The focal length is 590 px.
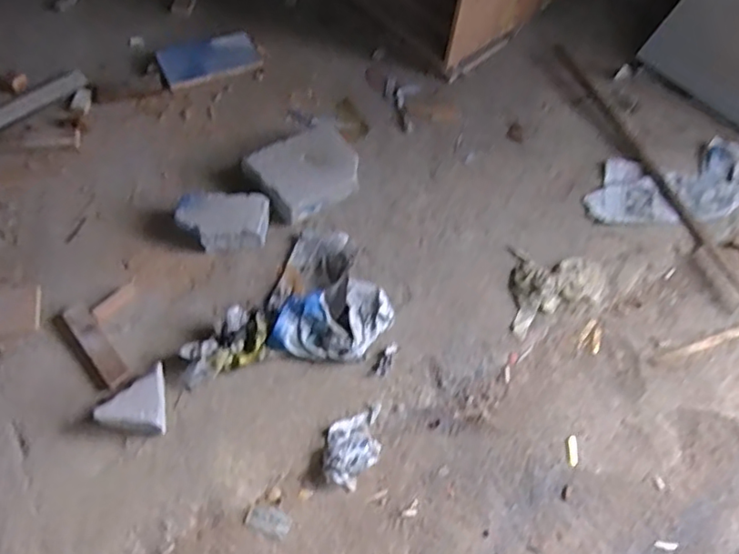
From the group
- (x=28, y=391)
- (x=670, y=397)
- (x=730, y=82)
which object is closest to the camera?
(x=28, y=391)

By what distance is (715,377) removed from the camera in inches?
52.57

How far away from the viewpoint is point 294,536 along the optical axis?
1145mm

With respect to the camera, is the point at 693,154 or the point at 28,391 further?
the point at 693,154

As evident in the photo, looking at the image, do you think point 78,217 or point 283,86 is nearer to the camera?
point 78,217

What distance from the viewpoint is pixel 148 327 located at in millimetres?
1269

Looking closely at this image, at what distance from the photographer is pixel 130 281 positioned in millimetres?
1322

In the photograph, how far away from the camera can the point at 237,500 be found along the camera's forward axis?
1.135 metres

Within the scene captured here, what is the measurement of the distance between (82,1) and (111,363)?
1229mm

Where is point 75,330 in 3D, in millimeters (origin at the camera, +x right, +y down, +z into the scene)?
(-629, 115, 1241)

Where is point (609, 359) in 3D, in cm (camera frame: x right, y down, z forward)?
(54.9, 19.0, 135.1)

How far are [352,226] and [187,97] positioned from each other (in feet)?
1.979

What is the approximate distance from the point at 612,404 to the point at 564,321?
0.207 meters

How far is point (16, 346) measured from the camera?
48.39 inches

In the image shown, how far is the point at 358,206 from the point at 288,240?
207mm

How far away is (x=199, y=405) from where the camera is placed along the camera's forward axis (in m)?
1.197

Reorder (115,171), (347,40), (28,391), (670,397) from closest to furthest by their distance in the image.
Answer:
(28,391), (670,397), (115,171), (347,40)

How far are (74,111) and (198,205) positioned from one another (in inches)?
20.12

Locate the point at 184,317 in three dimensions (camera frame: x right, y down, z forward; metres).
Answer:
(-0.408, 0.090, 1.285)

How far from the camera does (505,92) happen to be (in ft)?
5.584

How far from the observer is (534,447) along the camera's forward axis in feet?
4.110

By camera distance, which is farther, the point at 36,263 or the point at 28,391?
the point at 36,263

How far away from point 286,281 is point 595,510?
2.664ft
